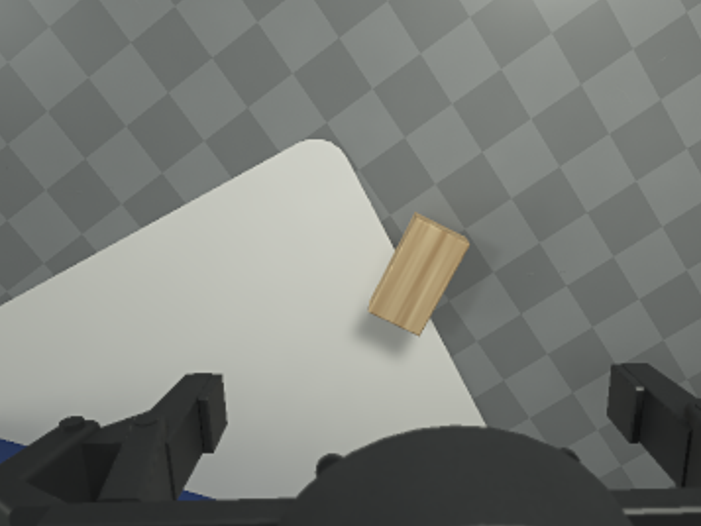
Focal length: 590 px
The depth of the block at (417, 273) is 27.8 cm.
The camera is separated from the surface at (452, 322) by 30.6 cm.
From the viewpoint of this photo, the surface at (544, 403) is 31.2 cm away.
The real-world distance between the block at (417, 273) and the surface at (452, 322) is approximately 4.4 cm.
